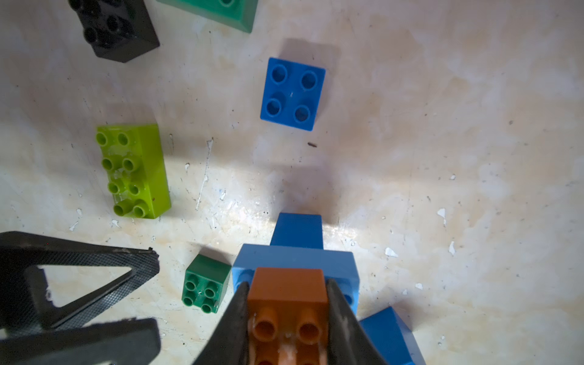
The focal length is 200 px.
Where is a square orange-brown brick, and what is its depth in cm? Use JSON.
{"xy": [286, 297], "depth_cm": 7.9}
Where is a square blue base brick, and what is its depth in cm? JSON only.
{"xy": [335, 262], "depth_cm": 10.6}
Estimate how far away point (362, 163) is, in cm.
13.8
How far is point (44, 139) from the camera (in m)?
0.169
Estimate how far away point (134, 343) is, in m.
0.084
